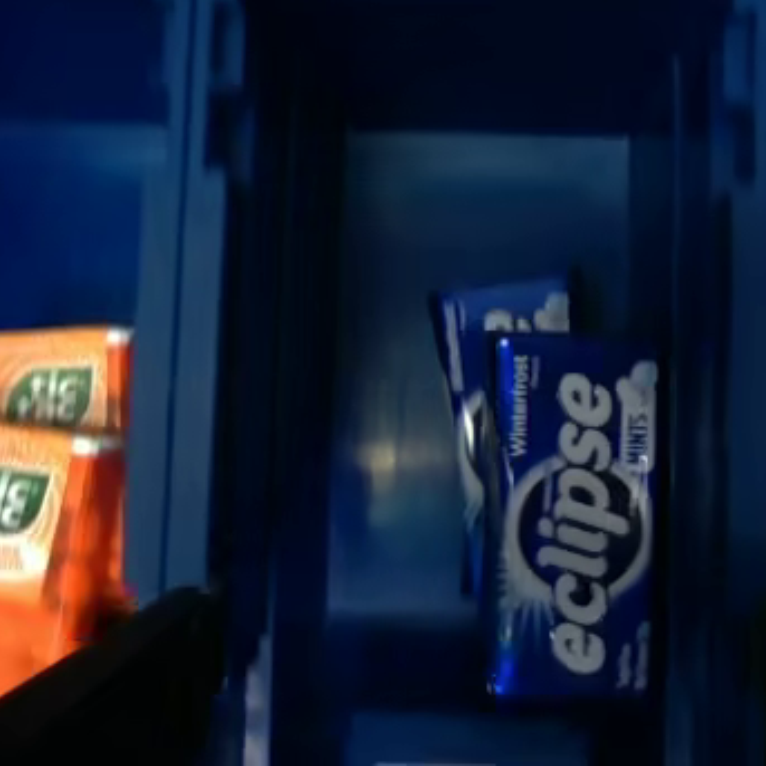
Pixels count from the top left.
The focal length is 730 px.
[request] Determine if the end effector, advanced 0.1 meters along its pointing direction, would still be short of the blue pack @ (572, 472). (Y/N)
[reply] N
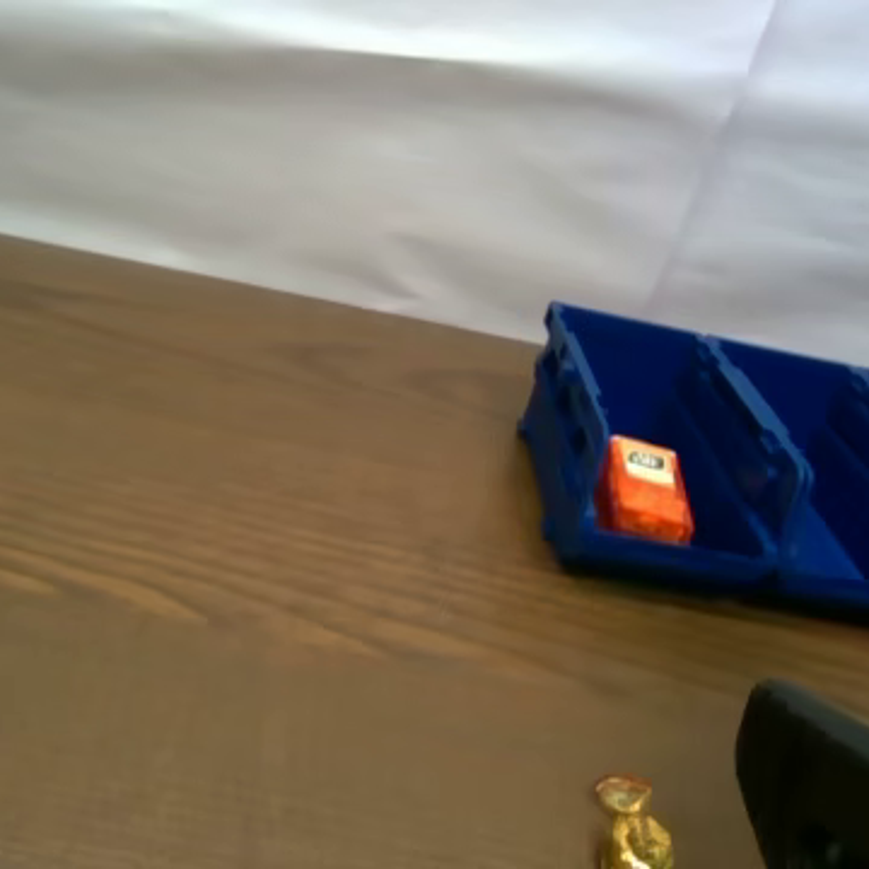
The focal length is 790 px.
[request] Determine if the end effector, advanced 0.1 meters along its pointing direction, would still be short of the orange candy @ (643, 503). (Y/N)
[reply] Y
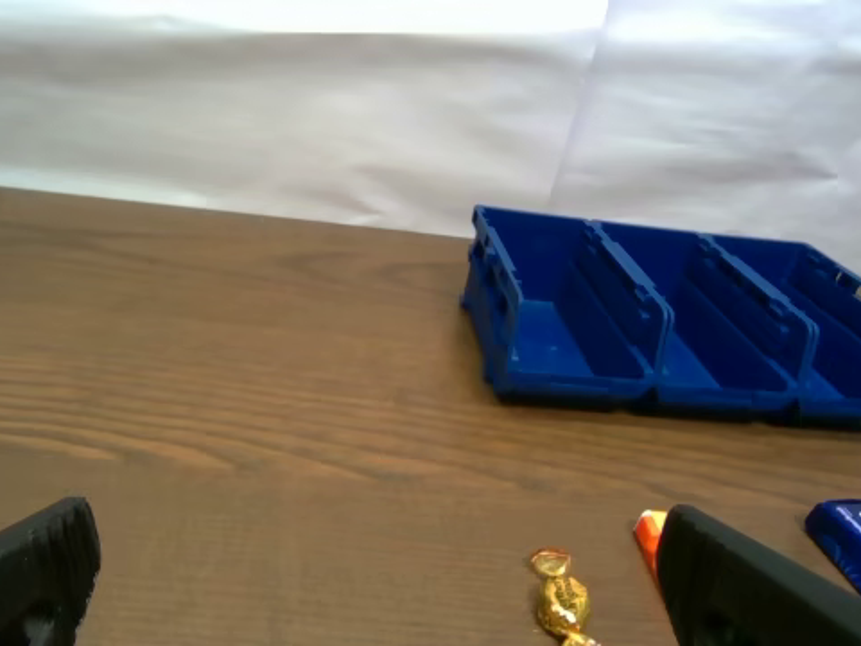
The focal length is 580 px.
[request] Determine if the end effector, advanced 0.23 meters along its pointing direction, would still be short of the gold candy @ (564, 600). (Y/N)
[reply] N
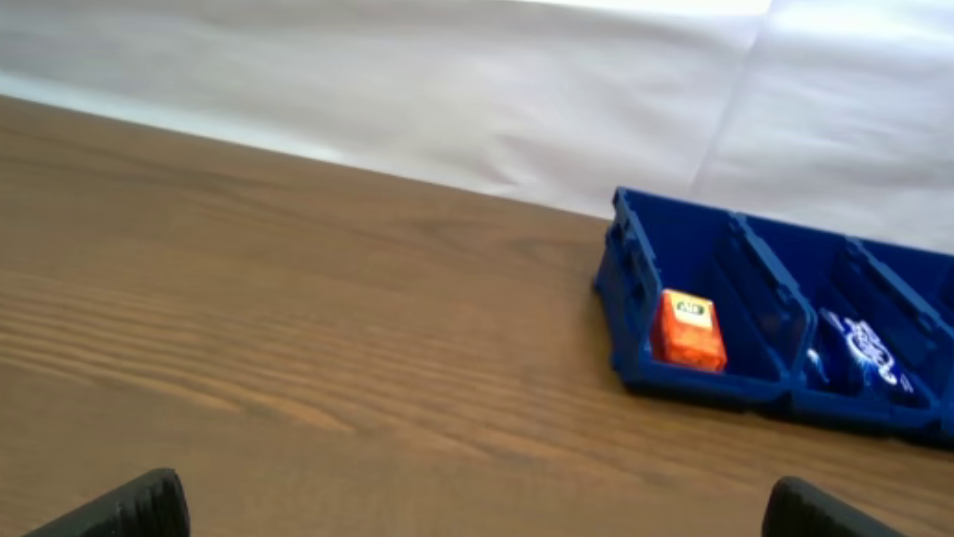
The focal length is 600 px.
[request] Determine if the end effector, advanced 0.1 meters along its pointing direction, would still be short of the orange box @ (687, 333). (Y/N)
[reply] Y
